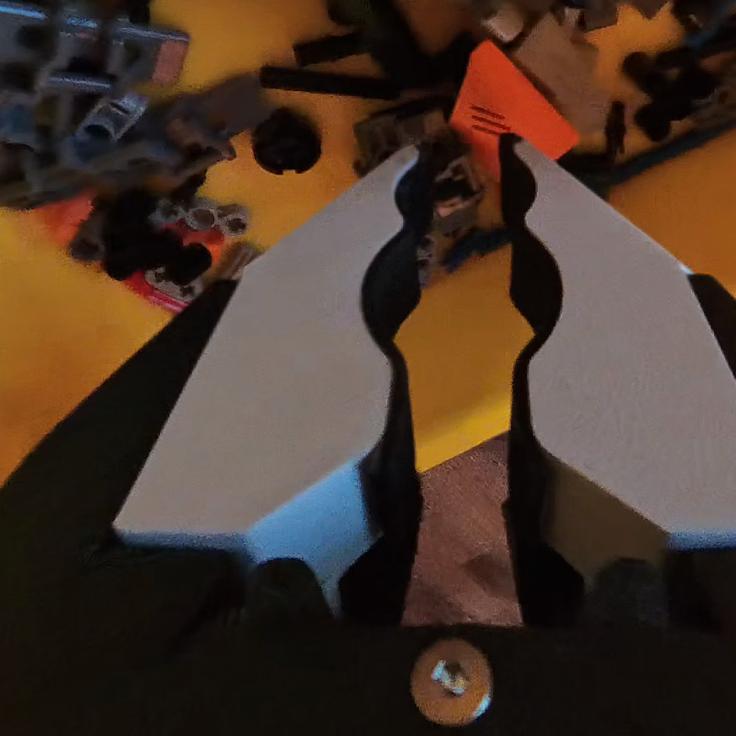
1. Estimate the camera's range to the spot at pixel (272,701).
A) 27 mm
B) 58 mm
B) 58 mm
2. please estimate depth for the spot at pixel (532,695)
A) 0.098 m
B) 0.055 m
B) 0.055 m
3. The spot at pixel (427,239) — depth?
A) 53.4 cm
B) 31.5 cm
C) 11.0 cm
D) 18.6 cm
D) 18.6 cm
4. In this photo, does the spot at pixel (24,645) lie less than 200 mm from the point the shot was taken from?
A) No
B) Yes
B) Yes
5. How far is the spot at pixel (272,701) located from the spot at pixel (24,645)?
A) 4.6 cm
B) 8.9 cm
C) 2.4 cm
C) 2.4 cm
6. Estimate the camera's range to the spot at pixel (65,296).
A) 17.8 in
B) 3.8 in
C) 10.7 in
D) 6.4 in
D) 6.4 in
